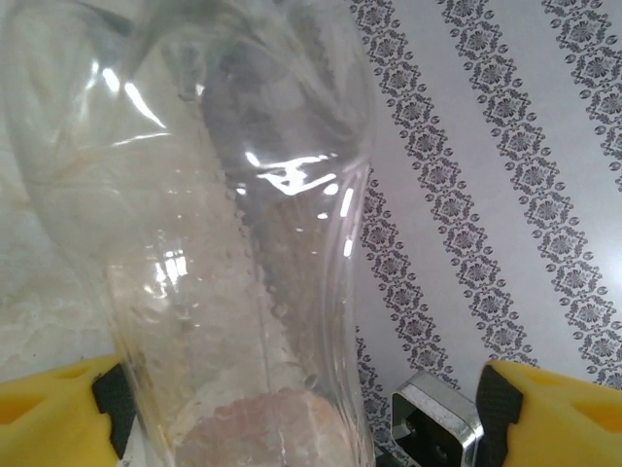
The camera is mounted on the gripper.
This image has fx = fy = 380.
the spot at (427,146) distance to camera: 653 mm
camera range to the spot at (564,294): 616 mm
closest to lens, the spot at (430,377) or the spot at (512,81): The spot at (430,377)
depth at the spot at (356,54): 653 mm
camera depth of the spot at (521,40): 597 mm
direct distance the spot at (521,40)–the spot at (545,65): 55 mm
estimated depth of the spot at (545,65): 591 mm
